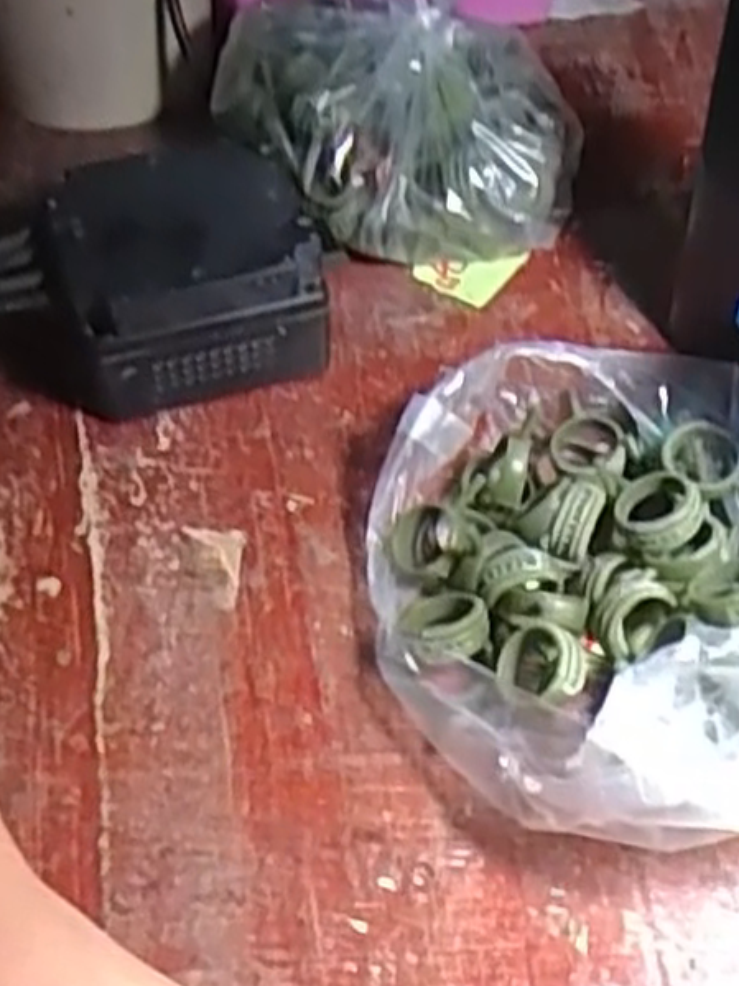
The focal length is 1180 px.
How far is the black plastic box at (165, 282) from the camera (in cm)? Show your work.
Edge pixels: (49, 296), (320, 240)
True size ≈ 9.2 cm
Apparent size = sqrt((320 - 49)^2 + (296 - 240)^2) = 277 px
Distance from the camera = focal length * true size / apparent size = 1180 * 9.2 / 277 = 39.2 cm
